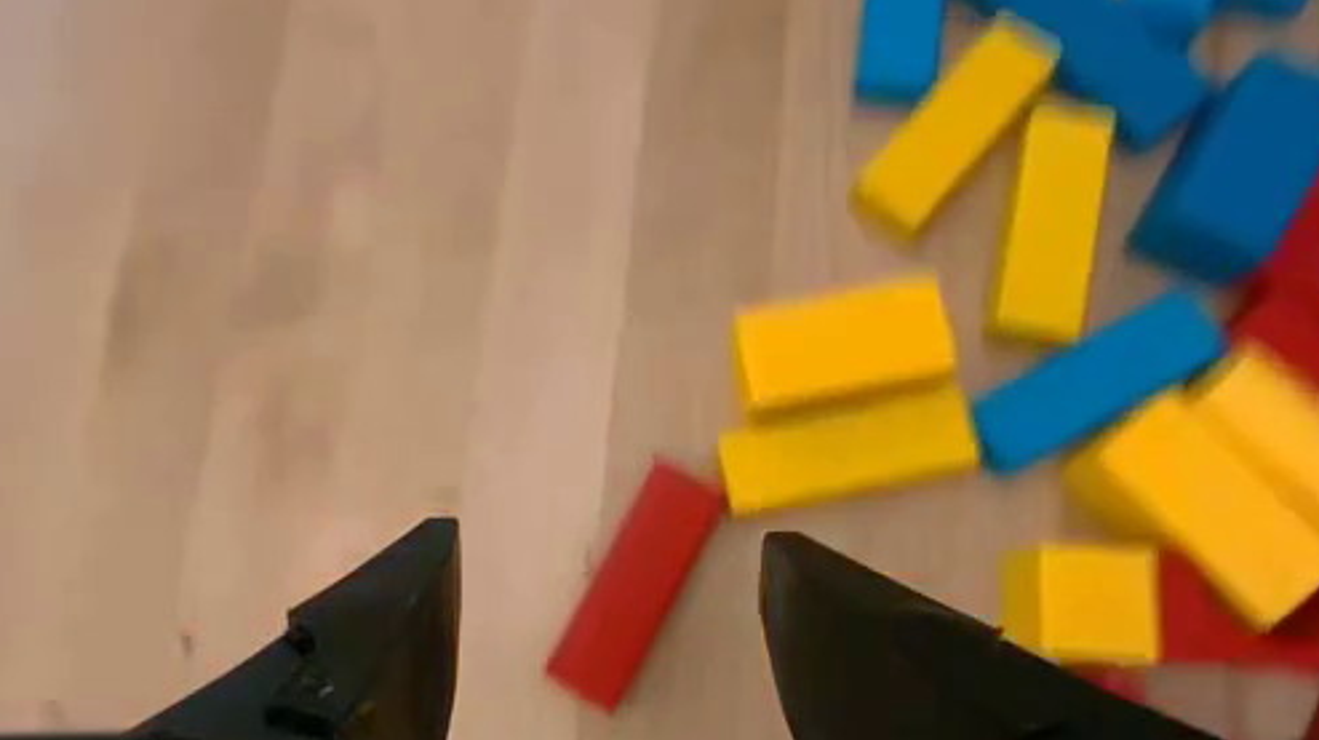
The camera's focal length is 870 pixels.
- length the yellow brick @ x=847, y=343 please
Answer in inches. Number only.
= 2.4
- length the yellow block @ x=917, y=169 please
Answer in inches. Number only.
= 3.2
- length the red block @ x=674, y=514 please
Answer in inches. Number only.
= 2.9
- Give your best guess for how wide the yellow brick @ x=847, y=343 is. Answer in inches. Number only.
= 1.2
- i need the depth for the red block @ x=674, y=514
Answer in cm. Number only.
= 26.4
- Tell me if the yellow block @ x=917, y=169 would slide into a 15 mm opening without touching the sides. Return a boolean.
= false
